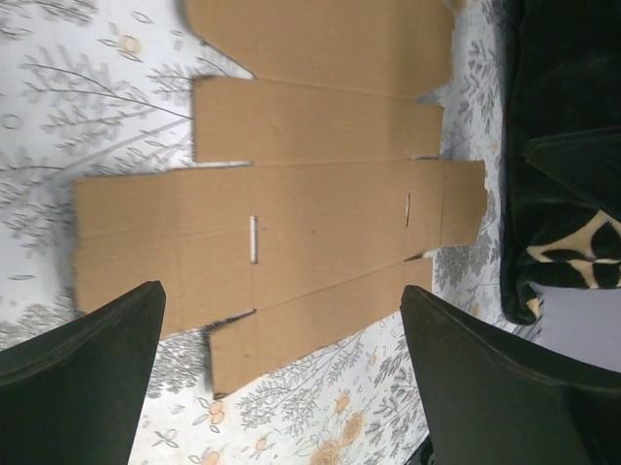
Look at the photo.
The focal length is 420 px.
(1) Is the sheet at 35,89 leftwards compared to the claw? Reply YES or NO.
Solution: YES
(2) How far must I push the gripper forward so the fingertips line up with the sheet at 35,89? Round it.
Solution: It's 3 in.
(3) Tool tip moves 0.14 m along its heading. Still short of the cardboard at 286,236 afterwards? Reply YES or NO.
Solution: NO
